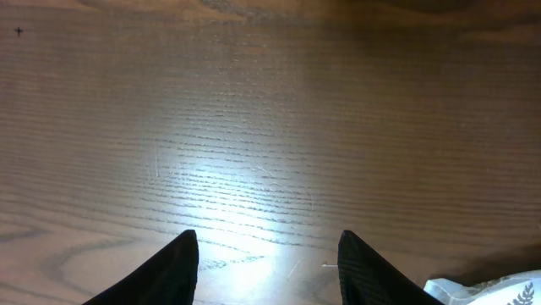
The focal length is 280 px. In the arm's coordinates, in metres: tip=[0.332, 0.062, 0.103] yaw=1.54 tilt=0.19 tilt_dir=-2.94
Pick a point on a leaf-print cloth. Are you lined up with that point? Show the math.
Leaf-print cloth: at (516, 289)
Where the gripper would land: (275, 160)
Error right in the picture ≈ 0.180 m
Error up in the picture ≈ -0.092 m
Picture right, in the arm's axes = (cos(yaw), sin(yaw)) = (cos(1.54), sin(1.54)) = (0.031, 1.000)
Picture up, in the arm's axes = (-sin(yaw), cos(yaw)) = (-1.000, 0.031)
Move = error right * picture right + error up * picture up = 0.180 * (0.031, 1.000) + (-0.092) * (-1.000, 0.031) = (0.098, 0.177) m
Goal = tip + move = (0.332, 0.062) + (0.098, 0.177) = (0.430, 0.239) m
Distance to move = sqrt(0.098^2 + 0.177^2) = 0.202 m
Lined up (within 0.02 m)? 0.202 >= 0.02, so no
